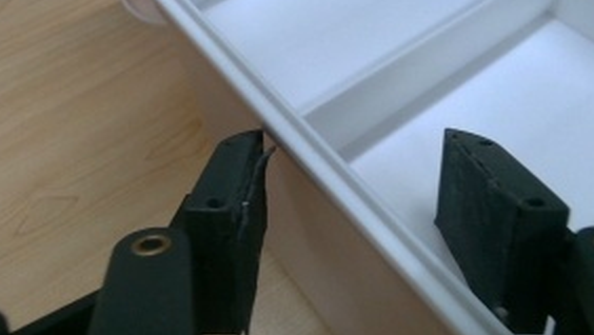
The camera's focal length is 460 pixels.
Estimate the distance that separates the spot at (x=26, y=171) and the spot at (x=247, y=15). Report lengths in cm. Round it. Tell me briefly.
Just about 15 centimetres.
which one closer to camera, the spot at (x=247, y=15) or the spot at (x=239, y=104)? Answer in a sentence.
The spot at (x=239, y=104) is closest.
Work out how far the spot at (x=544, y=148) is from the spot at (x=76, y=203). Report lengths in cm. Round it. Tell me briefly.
21 centimetres
